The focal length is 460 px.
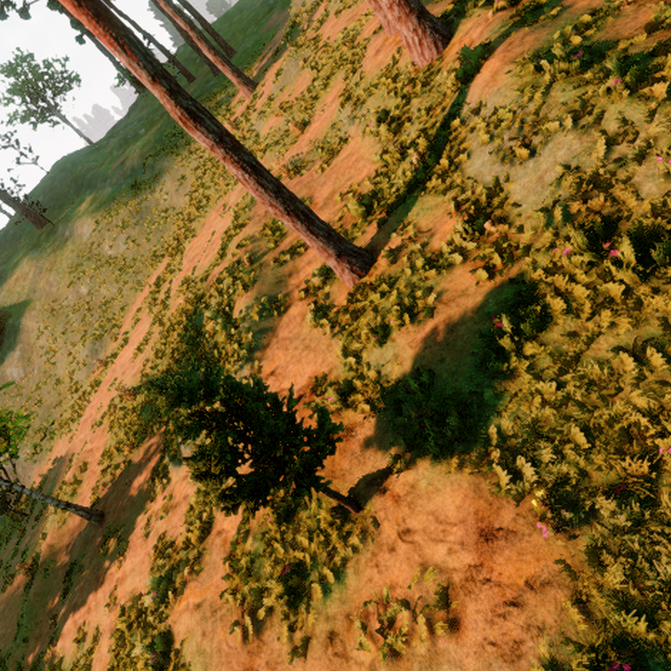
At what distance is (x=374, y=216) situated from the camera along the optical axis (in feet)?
36.6

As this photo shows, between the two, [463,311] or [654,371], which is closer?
[654,371]

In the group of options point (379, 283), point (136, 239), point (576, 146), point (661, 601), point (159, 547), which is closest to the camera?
point (661, 601)

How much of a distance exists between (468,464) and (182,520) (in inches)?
328

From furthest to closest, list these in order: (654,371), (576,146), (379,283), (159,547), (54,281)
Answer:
1. (54,281)
2. (159,547)
3. (379,283)
4. (576,146)
5. (654,371)

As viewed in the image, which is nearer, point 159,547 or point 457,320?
point 457,320

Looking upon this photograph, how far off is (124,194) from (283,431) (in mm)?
33955

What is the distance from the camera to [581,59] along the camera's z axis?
6867mm

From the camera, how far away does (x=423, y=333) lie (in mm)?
7456

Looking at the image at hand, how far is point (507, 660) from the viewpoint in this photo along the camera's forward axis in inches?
190

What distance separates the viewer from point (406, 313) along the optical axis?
7.84 meters

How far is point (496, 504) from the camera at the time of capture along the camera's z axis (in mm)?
5557

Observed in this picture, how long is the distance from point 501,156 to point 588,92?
1648mm

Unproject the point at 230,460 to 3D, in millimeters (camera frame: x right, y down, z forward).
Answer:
(-1349, 1557, 5864)

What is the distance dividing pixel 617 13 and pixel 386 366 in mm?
6993

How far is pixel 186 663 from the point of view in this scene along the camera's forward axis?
25.9 feet

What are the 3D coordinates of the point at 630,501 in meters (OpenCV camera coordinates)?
(2.82, 1.57, 4.73)

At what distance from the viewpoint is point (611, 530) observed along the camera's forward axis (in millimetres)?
4818

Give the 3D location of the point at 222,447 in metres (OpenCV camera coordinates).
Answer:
(-1.46, 1.40, 5.86)

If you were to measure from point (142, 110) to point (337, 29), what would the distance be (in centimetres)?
3821

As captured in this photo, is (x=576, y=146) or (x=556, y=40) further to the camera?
(x=556, y=40)

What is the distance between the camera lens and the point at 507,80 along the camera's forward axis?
7.94 metres

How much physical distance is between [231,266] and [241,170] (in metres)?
6.45
